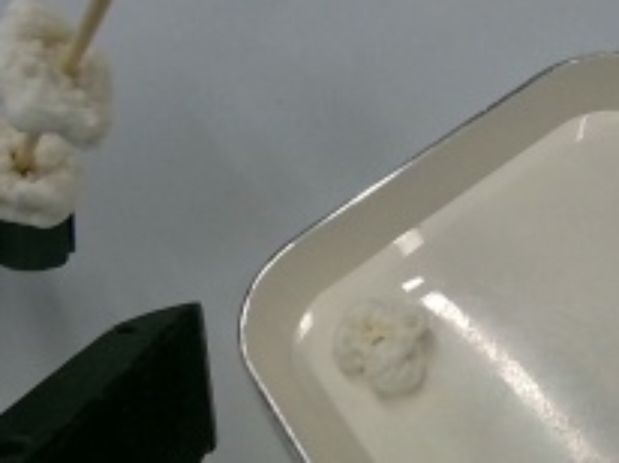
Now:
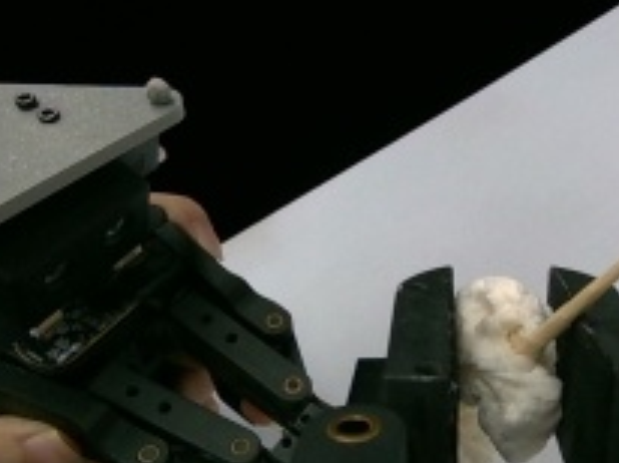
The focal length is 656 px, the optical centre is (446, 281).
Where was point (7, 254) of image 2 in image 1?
out of view
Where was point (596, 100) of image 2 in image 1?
out of view
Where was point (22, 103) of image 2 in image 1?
out of view
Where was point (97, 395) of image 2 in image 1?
out of view
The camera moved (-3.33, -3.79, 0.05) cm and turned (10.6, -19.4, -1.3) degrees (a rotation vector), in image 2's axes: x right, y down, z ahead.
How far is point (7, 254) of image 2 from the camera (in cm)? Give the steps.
Same point in image 1: out of view, so can't triangulate
Estimated depth ≈ 14.3 cm
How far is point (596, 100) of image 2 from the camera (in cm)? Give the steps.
Same point in image 1: out of view, so can't triangulate
Estimated depth ≈ 39.1 cm
